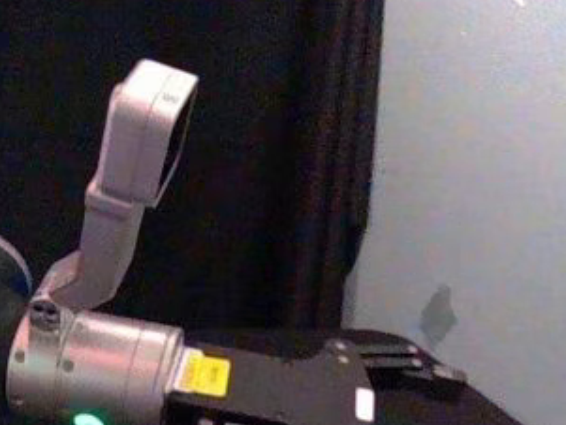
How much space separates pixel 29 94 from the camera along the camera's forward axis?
876 millimetres

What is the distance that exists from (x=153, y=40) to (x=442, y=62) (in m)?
0.342

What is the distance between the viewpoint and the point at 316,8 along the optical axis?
0.975m

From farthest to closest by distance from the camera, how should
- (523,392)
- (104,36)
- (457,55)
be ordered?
1. (104,36)
2. (457,55)
3. (523,392)

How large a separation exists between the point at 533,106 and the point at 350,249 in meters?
0.379

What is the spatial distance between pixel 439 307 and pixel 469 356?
3.02 inches

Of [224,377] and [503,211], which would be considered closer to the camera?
[224,377]

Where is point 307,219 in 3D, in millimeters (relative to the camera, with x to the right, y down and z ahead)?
(32, 10, 984)

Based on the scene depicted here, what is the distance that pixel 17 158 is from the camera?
2.895ft

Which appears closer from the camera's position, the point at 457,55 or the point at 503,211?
the point at 503,211

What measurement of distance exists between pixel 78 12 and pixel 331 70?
1.028 feet

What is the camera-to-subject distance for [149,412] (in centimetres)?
33.4

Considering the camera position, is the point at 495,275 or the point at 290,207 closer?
the point at 495,275

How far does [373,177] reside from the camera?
3.226ft

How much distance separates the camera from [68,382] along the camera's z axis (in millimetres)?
333

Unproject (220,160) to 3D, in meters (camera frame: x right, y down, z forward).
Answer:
(-0.080, -0.065, 0.971)

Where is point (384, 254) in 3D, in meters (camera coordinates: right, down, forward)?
(0.128, 0.055, 0.945)

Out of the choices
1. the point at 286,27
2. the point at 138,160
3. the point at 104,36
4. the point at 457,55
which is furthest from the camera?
the point at 286,27

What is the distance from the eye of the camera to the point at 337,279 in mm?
1016

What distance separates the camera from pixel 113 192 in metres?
0.280

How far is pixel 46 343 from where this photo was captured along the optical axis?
0.332m

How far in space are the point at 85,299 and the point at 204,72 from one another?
2.153 ft

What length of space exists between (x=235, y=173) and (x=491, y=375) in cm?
42.8
